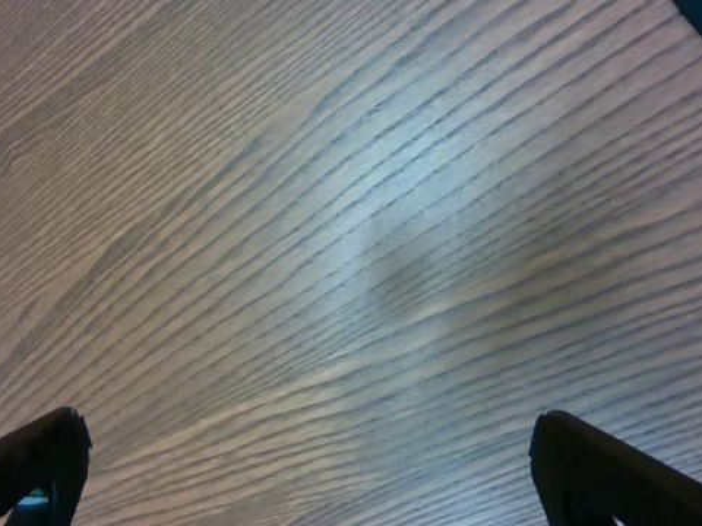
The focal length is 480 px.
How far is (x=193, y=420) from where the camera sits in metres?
0.28

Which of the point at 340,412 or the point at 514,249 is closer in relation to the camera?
the point at 514,249

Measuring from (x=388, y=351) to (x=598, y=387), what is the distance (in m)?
0.10

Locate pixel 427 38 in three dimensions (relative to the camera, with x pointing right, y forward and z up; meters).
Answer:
(0.035, 0.222, 0.104)

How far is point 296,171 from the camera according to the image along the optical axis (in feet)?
0.80

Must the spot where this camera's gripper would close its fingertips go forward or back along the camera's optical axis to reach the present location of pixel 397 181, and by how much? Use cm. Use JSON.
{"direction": "forward", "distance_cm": 13.9}

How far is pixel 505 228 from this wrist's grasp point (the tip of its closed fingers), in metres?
0.16

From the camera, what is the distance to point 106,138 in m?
0.27

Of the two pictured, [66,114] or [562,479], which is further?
[66,114]

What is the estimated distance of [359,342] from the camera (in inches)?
9.78

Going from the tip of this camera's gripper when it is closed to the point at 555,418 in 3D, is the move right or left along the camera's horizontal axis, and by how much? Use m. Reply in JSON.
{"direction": "right", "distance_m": 0.047}

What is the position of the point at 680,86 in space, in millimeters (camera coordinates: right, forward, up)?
(133, 203, 72)

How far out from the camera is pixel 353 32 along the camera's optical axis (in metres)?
0.23

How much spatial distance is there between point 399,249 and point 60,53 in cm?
23.3

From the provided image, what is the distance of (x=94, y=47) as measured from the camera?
262 millimetres

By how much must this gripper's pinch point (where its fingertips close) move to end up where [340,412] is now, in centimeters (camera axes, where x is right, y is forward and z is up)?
(0.2, 16.1, -4.6)

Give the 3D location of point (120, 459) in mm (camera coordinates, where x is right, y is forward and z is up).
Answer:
(-150, 295, -128)

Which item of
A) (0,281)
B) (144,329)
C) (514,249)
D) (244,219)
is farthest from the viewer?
(0,281)

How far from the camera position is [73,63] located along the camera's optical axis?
0.875 ft

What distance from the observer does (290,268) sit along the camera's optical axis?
252 millimetres

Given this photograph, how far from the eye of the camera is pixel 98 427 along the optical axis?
297 millimetres

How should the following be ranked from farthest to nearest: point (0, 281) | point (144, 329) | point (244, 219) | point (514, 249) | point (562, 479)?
point (0, 281) → point (144, 329) → point (244, 219) → point (514, 249) → point (562, 479)

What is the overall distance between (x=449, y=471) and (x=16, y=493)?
21.6cm

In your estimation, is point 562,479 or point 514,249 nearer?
point 562,479

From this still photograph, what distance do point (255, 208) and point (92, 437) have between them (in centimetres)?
19.3

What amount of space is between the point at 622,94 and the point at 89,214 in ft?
0.94

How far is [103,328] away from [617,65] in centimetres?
30.5
